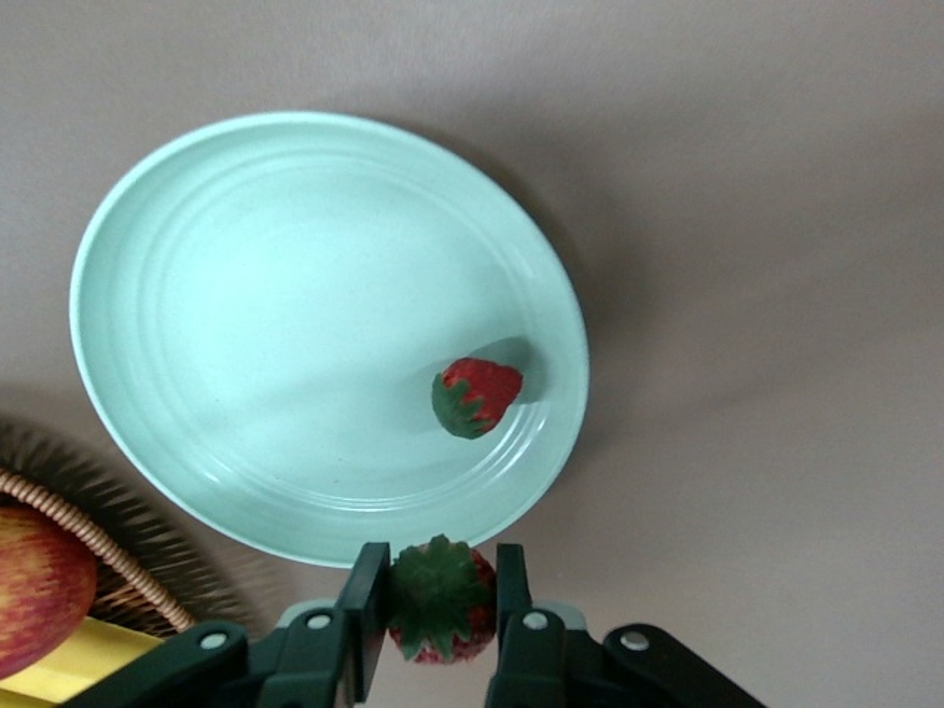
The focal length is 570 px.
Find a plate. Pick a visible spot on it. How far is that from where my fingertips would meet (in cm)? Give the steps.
Where the fingertips would meet: pixel (440, 576), depth ≈ 16.4 cm
Plate: pixel (208, 295), depth ≈ 23.0 cm
Forward = object depth − fingertip depth = 23.0 − 16.4 = 6.6 cm
Right of the fingertips ≈ -9.8 cm
Down from the fingertips ≈ -8.8 cm
Total distance = √(forward² + right² + down²) = √(6.6² + (-9.8)² + (-8.8)²) = 14.7 cm
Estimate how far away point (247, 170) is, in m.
0.202
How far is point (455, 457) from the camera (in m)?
0.260
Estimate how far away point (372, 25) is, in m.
0.189
